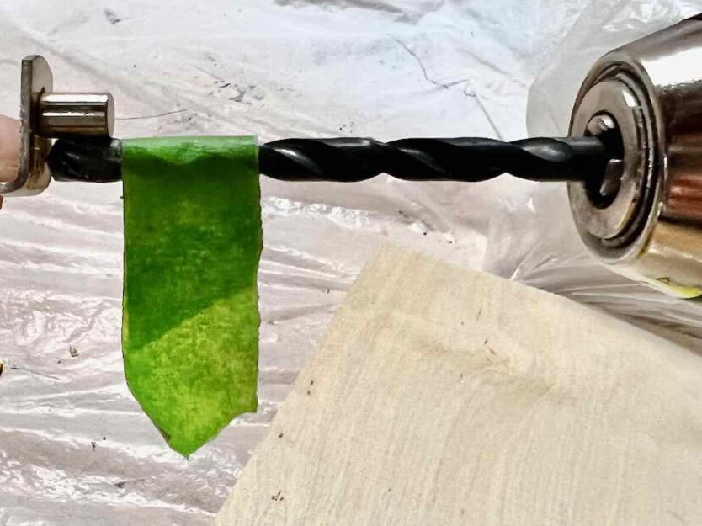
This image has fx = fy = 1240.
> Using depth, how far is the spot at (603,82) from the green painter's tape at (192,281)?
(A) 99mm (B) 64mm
B
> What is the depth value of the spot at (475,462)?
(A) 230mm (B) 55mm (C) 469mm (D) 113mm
A
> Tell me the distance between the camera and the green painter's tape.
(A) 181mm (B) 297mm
A
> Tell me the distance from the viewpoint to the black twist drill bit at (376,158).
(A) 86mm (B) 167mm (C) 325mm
B
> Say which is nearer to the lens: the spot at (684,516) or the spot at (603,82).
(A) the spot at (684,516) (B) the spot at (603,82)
B
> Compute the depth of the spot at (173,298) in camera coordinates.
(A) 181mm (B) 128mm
A
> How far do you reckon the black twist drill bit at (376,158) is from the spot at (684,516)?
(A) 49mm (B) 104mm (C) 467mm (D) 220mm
B
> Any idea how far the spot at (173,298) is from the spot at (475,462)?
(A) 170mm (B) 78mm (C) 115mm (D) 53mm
B
